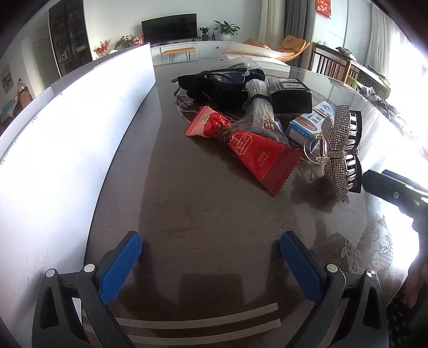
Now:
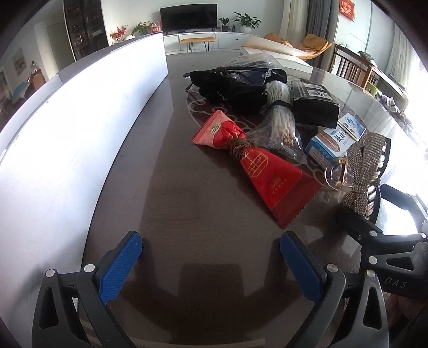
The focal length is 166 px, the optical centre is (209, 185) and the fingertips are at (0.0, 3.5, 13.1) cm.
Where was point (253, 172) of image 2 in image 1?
[241, 150]
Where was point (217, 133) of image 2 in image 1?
[206, 123]
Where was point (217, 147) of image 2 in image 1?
[208, 136]
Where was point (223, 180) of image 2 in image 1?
[215, 164]
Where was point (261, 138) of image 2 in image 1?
[244, 126]
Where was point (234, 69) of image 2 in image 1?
[216, 71]
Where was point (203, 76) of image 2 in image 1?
[189, 79]
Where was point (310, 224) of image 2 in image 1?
[299, 202]
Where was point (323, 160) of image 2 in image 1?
[302, 139]
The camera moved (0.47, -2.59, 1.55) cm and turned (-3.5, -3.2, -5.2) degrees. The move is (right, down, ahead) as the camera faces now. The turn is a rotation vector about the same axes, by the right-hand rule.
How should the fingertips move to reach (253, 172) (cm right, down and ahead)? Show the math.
Match in image 1: (241, 150)
Lens distortion: small
Corrected for the turn = (241, 150) rotated by (3.5, 3.2, 5.2) degrees = (255, 142)
Shift in y = 142 - 172 = -30 px
Pixels from centre = 142 - 185 = -43 px
Depth = (focal length * move down - pixels from centre * move ahead) / shift = (166 * (-2.59) - (-43) * 1.55) / (-30) = (-429.94 - (-66.65)) / (-30) = -363.29 / (-30) = 12.1 cm
Right of the camera = (x - centre x) * depth / focal length = (253 - 209) * 12.1 / 166 = 3.2 cm
Down from the camera = (y - centre y) * depth / focal length = (172 - 185) * 12.1 / 166 = -0.9 cm
From the fingertips = (right, down, depth) - fingertips = (3.2, -0.9, 12.1) - (0.0, 3.5, 13.1) = (3.2, -4.4, -1.0) cm
Between the fingers? no
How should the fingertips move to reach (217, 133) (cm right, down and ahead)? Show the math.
Match in image 1: (206, 123)
Lens distortion: small
Corrected for the turn = (206, 123) rotated by (3.5, 3.2, 5.2) degrees = (222, 111)
Shift in y = 111 - 133 = -22 px
Pixels from centre = 111 - 185 = -74 px
Depth = (focal length * move down - pixels from centre * move ahead) / shift = (166 * (-2.59) - (-74) * 1.55) / (-22) = (-429.94 - (-114.7)) / (-22) = -315.24 / (-22) = 14.3 cm
Right of the camera: about 0.7 cm
Down from the camera: about -4.7 cm
From the fingertips = (right, down, depth) - fingertips = (0.7, -4.7, 14.3) - (0.0, 3.5, 13.1) = (0.7, -8.2, 1.2) cm
Between the fingers? no
